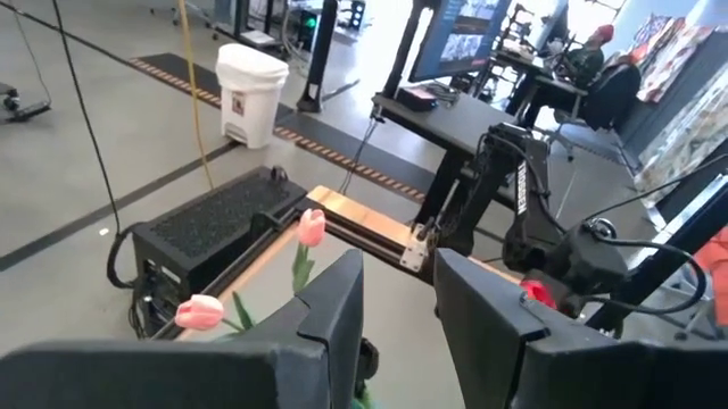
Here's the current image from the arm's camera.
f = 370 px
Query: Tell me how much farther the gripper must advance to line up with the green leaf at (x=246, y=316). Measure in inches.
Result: 10.0 inches forward.
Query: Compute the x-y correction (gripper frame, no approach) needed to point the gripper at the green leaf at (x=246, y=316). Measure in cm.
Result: Move the gripper 14.8 centimetres left and 20.3 centimetres down.
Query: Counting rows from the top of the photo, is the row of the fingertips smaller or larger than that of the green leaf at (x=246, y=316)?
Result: The row number is smaller for the fingertips.
